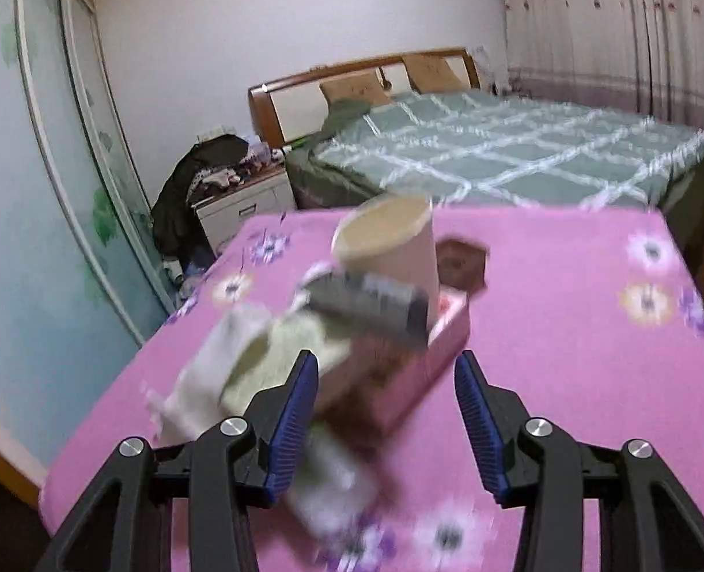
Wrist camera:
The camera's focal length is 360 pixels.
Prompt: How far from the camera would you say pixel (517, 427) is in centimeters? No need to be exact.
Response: Approximately 7cm

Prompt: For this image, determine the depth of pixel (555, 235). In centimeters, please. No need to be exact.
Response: Approximately 36cm

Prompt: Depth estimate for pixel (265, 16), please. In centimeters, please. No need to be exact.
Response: Approximately 184cm

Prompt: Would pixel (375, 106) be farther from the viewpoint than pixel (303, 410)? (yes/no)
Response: Yes

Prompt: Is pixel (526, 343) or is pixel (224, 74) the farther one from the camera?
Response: Pixel (224, 74)

